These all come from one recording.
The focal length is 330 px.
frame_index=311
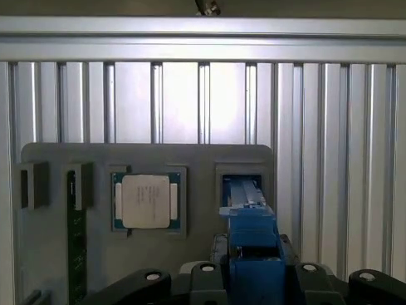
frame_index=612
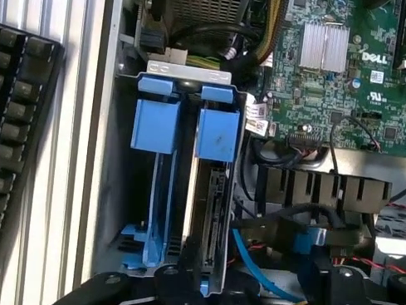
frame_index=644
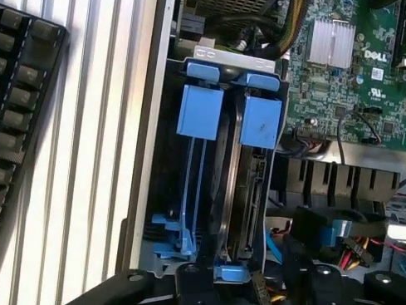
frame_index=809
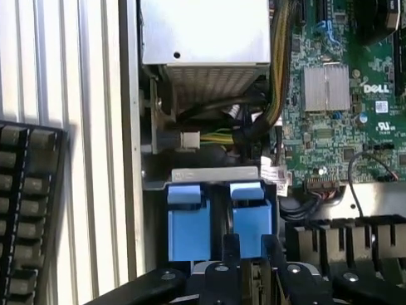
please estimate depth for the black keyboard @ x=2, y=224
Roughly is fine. 11 inches
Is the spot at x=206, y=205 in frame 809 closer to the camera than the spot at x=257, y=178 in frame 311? yes
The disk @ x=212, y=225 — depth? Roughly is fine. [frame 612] 7 inches
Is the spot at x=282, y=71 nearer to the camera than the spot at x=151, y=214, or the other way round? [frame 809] the spot at x=151, y=214
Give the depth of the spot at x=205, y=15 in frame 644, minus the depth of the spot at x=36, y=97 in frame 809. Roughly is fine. -3 inches
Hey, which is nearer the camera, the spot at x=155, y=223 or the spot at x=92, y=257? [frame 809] the spot at x=155, y=223
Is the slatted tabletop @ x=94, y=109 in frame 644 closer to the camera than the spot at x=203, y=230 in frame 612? no
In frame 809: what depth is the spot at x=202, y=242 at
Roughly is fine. 7 inches
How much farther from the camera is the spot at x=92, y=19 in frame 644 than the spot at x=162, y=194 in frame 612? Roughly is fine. 4 inches
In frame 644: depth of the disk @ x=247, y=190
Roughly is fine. 7 inches
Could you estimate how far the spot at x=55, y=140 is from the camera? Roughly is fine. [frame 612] 13 inches
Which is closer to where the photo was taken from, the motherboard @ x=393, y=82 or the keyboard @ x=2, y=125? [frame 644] the keyboard
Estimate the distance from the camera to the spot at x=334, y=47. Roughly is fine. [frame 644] 12 inches
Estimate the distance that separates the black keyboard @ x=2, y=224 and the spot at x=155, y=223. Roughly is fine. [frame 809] 7 inches
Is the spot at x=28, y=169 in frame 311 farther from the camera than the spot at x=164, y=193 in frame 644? yes
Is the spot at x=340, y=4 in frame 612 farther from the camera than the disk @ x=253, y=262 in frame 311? yes
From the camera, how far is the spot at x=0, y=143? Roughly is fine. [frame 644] 11 inches
